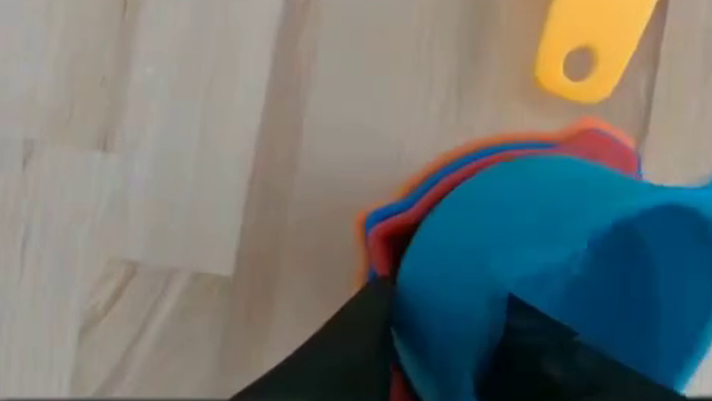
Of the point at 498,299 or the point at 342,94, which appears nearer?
the point at 498,299

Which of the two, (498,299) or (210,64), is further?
(210,64)

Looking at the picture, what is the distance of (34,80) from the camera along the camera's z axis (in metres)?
0.166

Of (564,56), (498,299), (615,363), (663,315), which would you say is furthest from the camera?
(564,56)

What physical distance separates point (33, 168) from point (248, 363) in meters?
0.093

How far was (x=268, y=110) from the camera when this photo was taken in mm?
169

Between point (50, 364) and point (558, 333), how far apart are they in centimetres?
16.0

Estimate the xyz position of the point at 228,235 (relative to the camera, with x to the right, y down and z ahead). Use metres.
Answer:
(-0.042, 0.012, 0.167)

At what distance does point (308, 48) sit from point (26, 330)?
0.129 metres

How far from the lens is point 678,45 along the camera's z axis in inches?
6.93

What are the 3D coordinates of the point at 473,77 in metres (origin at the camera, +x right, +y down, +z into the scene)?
(0.041, -0.043, 0.172)

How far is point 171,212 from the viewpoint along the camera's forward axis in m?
0.166

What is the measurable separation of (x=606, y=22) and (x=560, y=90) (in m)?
0.024

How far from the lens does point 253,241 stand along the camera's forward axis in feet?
0.549

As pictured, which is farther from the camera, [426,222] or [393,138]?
[393,138]

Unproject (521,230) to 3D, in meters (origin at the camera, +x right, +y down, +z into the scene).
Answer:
(0.030, 0.005, 0.088)

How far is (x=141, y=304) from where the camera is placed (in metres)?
0.165

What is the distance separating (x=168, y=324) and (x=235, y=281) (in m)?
0.025

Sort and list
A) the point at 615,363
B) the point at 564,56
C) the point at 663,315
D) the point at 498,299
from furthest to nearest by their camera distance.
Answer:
the point at 564,56, the point at 663,315, the point at 498,299, the point at 615,363

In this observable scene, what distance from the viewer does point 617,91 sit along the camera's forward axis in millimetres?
174

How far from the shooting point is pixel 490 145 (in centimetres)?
17.2

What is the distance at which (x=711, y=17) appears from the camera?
177 mm

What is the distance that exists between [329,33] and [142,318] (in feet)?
0.369
